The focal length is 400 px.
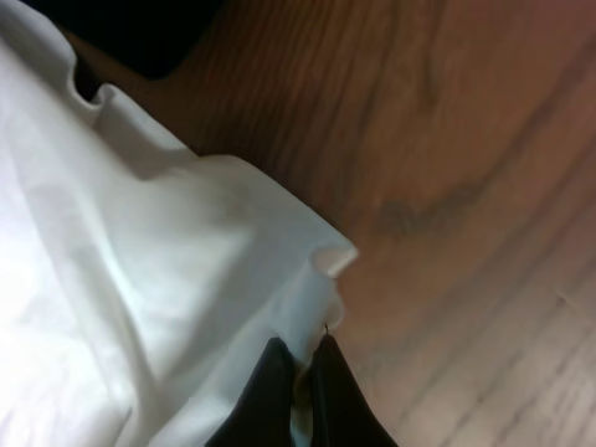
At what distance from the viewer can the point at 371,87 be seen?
0.175 meters

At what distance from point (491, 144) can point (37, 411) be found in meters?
0.258

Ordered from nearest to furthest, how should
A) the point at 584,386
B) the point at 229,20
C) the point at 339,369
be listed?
1. the point at 339,369
2. the point at 584,386
3. the point at 229,20

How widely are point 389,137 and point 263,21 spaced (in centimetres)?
8.0

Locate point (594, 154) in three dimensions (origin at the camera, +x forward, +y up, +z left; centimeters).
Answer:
(15.6, 2.7, -11.7)

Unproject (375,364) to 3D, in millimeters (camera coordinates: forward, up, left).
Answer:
(178, -62, -34)

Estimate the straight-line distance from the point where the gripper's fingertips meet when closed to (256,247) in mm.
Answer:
92

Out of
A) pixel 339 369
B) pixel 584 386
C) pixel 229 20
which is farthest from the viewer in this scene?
pixel 229 20

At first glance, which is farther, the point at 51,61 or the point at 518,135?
the point at 51,61

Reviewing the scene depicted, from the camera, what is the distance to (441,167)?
6.66 inches

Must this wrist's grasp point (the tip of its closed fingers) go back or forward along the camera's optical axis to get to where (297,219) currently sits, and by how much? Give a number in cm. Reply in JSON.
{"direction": "forward", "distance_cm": 8.6}

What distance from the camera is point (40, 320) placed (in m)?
0.207

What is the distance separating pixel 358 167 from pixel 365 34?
58 mm

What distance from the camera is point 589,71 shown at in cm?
15.6

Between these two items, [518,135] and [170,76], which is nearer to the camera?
[518,135]

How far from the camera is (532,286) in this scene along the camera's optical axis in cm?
16.2

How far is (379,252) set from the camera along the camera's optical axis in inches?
6.94

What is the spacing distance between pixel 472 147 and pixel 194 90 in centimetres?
13.0

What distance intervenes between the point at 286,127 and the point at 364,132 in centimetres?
3.6

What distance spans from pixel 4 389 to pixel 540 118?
29.3cm

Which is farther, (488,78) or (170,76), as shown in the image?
(170,76)

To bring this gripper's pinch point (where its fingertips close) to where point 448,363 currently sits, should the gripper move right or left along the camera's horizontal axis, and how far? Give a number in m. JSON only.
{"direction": "right", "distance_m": 0.063}

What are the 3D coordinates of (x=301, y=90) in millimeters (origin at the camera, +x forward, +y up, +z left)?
(183, 61, -1)

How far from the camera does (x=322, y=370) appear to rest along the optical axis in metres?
0.074

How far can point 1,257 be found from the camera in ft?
0.678

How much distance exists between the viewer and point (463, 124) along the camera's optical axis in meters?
0.167

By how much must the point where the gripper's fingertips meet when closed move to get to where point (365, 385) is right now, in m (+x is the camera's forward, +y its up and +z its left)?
(0.084, -0.038, -0.029)
